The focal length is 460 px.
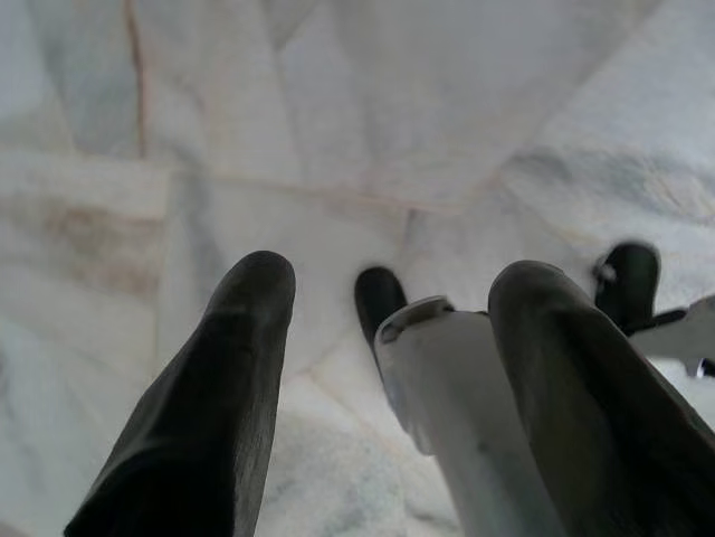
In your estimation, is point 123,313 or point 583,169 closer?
point 583,169

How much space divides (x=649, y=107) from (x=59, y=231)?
83.9 centimetres

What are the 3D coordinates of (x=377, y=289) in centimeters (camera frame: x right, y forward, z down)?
(2.1, 62.2, 2.9)

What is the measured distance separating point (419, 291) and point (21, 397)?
0.627 m

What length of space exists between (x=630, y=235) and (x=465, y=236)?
223 millimetres

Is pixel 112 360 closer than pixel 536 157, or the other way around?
pixel 536 157

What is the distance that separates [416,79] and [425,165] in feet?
0.371

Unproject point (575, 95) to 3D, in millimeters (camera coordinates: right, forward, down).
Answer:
(284, 601, -227)

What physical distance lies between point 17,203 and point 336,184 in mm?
470

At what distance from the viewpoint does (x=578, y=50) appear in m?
0.594

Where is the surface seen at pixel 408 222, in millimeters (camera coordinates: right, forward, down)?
(65, 630, -63)

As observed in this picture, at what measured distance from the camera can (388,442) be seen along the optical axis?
66.3 centimetres

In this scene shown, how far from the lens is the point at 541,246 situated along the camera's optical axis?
2.049 feet

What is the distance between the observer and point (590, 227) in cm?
61.9

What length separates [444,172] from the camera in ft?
2.036

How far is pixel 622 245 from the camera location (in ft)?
1.700

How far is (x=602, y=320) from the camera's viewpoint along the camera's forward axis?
7.4 cm

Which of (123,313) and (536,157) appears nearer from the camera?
(536,157)

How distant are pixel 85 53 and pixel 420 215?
1.708 feet

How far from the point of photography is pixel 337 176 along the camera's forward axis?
2.066ft

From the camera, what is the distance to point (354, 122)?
2.038 feet
